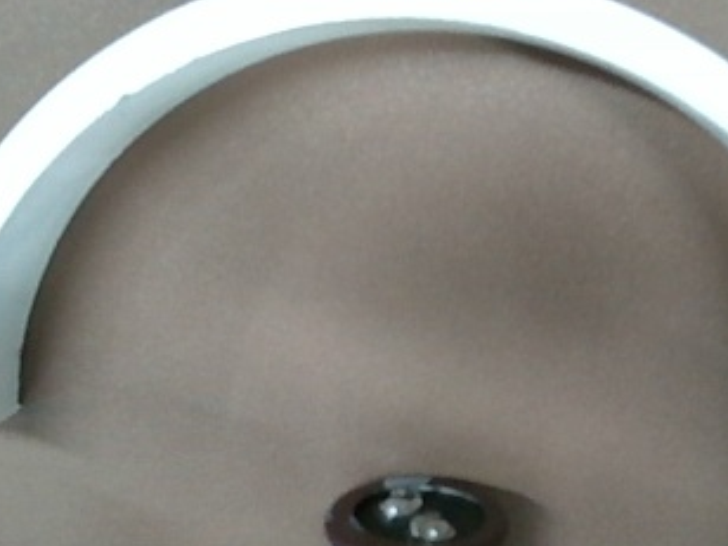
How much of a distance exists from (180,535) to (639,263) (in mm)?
98

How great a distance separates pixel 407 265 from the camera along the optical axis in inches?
6.04

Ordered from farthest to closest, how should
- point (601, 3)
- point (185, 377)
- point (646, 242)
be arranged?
1. point (185, 377)
2. point (646, 242)
3. point (601, 3)

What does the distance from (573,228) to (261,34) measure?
5.6cm

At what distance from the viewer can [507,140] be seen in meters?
0.15

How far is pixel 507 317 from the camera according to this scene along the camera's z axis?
0.496ft

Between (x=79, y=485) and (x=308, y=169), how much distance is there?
0.248ft

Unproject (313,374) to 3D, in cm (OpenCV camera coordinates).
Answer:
(-0.9, 1.8, 16.1)

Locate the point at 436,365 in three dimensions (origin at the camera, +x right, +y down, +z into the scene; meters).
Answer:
(0.013, 0.016, 0.156)

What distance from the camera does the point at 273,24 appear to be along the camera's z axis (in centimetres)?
13.3

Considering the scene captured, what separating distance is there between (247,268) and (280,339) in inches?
0.53

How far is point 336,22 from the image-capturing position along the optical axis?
5.25 inches

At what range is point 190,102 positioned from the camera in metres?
0.16

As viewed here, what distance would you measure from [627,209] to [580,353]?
0.03 meters

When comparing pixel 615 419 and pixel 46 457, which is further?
pixel 46 457

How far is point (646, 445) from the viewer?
150 mm

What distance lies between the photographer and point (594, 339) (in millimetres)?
149

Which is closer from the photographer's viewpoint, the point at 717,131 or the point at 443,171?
the point at 717,131

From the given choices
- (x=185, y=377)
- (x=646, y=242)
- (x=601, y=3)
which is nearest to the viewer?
(x=601, y=3)

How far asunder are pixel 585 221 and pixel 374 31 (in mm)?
44

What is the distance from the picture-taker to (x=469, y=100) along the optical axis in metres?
0.15

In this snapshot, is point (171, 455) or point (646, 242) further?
point (171, 455)

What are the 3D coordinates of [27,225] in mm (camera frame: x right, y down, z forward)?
(-53, -7, 152)
